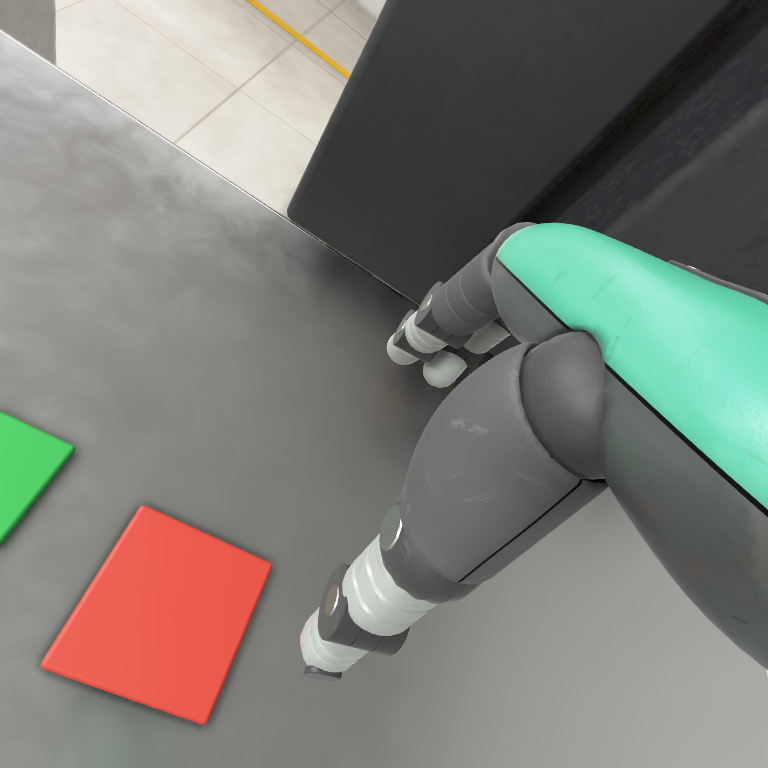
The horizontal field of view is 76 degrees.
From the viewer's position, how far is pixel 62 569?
38.2 cm

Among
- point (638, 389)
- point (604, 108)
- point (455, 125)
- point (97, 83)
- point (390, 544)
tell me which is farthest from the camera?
point (97, 83)

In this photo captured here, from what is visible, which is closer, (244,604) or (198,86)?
(244,604)

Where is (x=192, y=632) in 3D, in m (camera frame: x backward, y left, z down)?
(-0.399, 0.157, 0.204)

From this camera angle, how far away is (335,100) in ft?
7.98

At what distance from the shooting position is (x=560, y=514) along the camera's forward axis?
0.10 m

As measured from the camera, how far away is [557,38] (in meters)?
1.22

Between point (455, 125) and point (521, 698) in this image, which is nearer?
point (521, 698)

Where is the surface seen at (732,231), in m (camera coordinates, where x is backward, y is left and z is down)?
(-1.170, -0.838, -0.367)

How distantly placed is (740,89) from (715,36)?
37.4cm

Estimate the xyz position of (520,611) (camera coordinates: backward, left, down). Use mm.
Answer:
(-578, -162, 270)

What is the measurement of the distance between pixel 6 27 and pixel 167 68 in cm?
87.5

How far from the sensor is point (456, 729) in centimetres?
47.8

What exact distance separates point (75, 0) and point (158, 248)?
6.745 feet

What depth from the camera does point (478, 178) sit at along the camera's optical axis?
154.6cm

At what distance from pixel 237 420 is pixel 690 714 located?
694 millimetres

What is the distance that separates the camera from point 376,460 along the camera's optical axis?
0.57 m

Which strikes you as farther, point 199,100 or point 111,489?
point 199,100

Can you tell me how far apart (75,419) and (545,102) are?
1407 millimetres

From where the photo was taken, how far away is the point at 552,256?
0.12 m

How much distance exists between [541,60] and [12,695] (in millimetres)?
1558

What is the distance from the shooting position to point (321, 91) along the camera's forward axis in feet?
7.89

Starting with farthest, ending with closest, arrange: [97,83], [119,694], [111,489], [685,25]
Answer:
1. [97,83]
2. [685,25]
3. [111,489]
4. [119,694]
